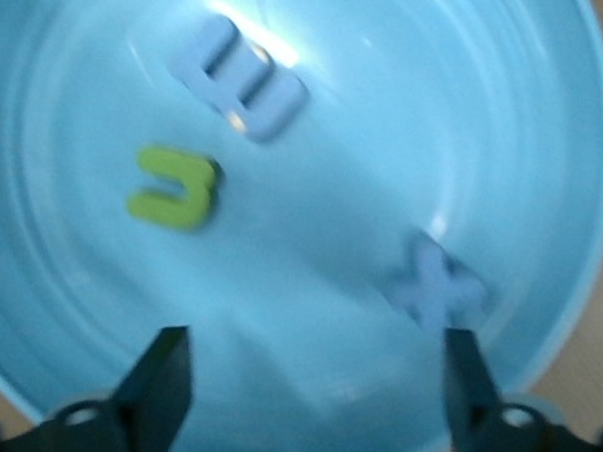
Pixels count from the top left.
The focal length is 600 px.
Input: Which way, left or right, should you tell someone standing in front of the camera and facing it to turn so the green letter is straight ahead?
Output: Right
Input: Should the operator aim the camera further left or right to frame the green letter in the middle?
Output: Left
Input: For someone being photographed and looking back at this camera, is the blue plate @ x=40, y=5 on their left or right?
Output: Right
